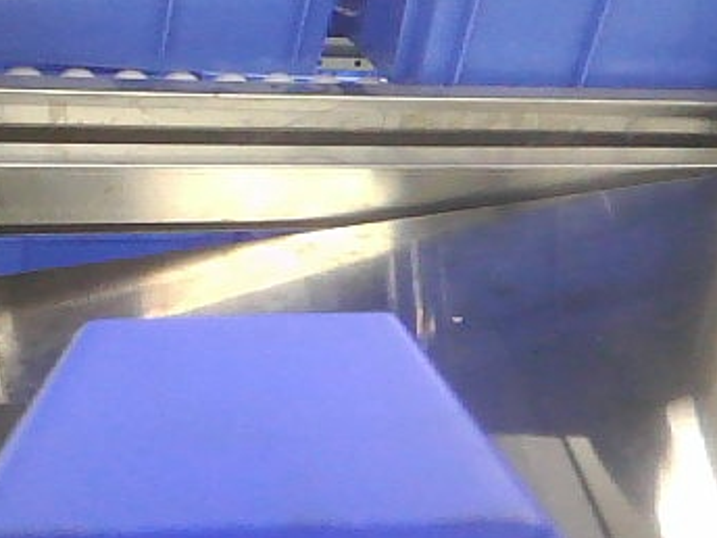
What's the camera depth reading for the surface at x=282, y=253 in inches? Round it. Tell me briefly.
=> Somewhere near 24 in.
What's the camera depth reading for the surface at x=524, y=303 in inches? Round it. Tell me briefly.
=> Somewhere near 23 in.
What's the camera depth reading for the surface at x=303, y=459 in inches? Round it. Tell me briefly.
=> Somewhere near 3 in.
